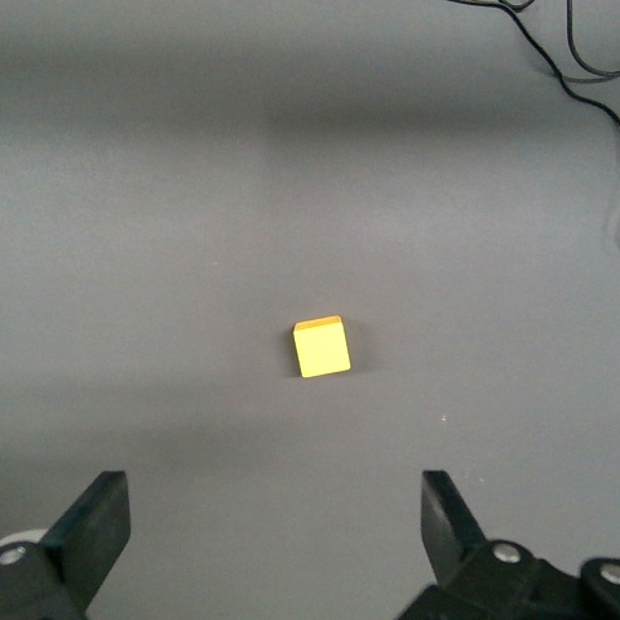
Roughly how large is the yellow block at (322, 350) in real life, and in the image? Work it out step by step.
Physical size ≈ 5.8 cm
Edges: (316, 319), (327, 373)
Size in pixels = √((327 − 316)² + (373 − 319)²) = 55 px
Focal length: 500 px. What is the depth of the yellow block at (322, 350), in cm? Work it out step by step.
Depth = focal length × physical size / size in pixels = 500 × 5.8 / 55 = 52.7 cm
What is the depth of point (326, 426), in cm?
57.3
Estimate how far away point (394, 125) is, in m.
0.53
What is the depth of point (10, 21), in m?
0.53
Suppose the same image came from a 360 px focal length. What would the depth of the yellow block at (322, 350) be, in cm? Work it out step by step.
Depth = focal length × physical size / size in pixels = 360 × 5.8 / 55 = 38.0 cm
